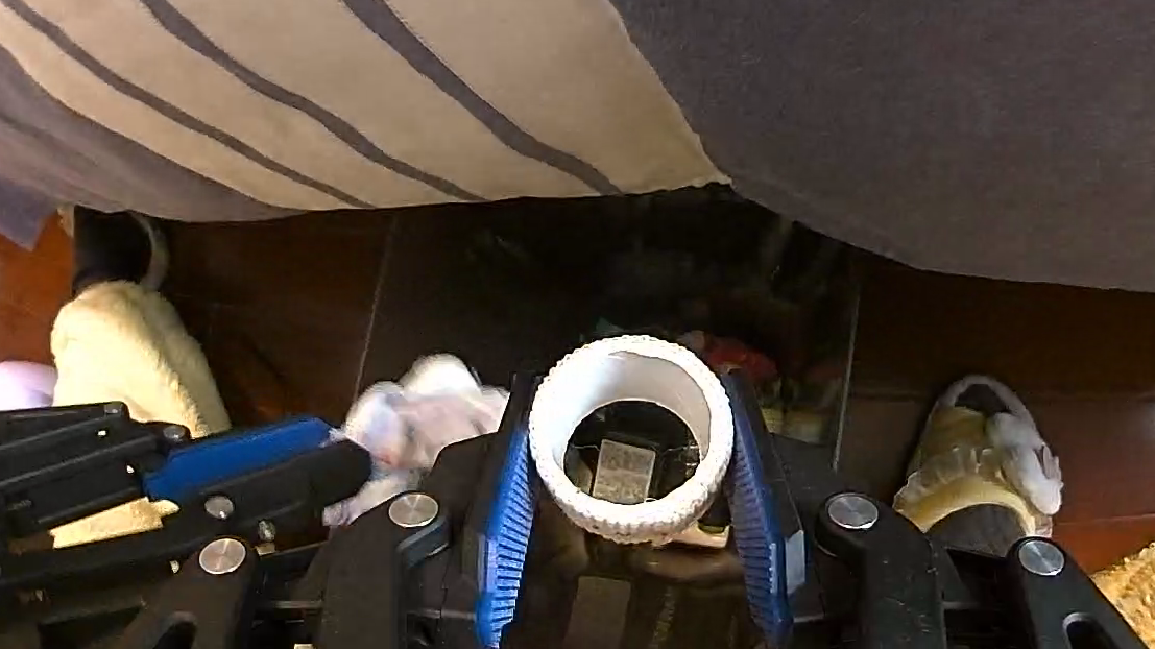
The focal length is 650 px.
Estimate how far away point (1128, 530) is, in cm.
32.8
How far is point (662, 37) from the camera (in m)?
0.102
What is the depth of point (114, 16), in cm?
10.7
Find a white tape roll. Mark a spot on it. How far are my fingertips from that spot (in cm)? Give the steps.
Where the fingertips would meet: at (629, 414), depth: about 12.9 cm
White tape roll: at (656, 370), depth: about 10.9 cm
Forward = object depth - fingertip depth = 10.9 - 12.9 = -2.0 cm
Right of the fingertips: about 0.5 cm
Down from the fingertips: about -1.4 cm
Straight-line distance = sqrt(forward^2 + right^2 + down^2) = sqrt((-2.0)^2 + 0.5^2 + (-1.4)^2) = 2.5 cm
